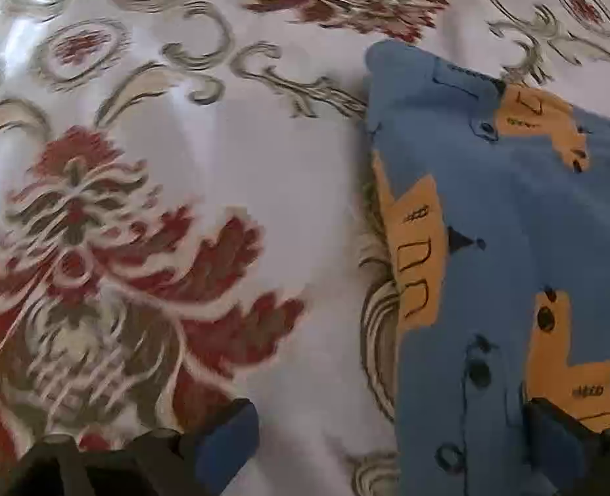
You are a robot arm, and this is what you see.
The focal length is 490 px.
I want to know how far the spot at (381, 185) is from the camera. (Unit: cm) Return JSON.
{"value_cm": 19.1}
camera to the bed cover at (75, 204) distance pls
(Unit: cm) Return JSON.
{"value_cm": 20.3}
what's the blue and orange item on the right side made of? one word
Fabric
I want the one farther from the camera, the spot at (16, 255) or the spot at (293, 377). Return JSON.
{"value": "spot at (16, 255)"}
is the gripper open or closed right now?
The gripper is open, with its two fingers spread apart.
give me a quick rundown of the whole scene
A blue cloth item with orange animal-like shapes and black line drawings lies on a pale fabric surface with a red, tan and brown floral pattern. Two dark gripper fingers with blue parts show at the bottom edge, one on the left and one on the right near the blue cloth.
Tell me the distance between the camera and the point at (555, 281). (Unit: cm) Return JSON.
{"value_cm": 16.0}
